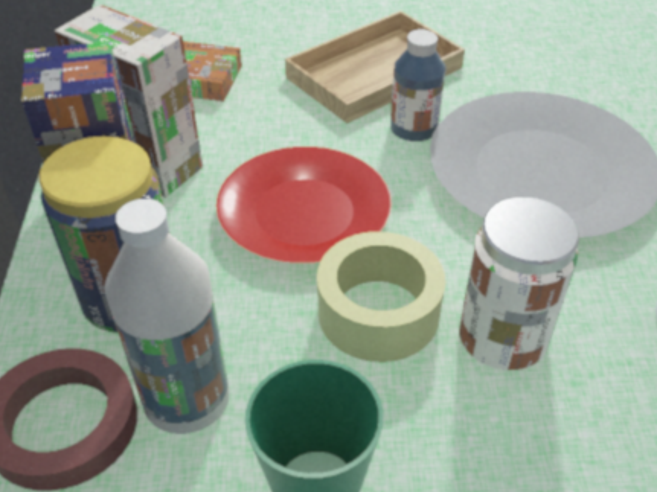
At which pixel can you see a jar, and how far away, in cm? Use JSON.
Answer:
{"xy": [517, 282], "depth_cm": 56.3}

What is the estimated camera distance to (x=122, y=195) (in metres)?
0.577

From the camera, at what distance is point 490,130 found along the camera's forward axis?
86.7 cm

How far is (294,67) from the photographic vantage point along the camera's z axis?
924mm

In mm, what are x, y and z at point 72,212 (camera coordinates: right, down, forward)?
(-186, -24, 576)

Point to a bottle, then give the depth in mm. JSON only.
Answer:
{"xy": [416, 89], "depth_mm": 817}

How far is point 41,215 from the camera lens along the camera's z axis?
781 mm

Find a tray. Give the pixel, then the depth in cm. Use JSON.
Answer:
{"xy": [362, 66], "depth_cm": 96.5}

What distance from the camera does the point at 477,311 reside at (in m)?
0.611

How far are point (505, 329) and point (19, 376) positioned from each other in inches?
15.05

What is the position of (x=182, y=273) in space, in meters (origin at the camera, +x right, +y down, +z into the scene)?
(-0.095, 0.018, 0.508)

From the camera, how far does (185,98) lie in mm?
762

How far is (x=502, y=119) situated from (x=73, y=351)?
522 millimetres

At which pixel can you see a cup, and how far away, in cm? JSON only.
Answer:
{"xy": [314, 437], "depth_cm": 57.6}

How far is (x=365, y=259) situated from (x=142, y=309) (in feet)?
0.800

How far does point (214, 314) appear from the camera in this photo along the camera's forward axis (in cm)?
55.1

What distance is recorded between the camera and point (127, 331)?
522 mm
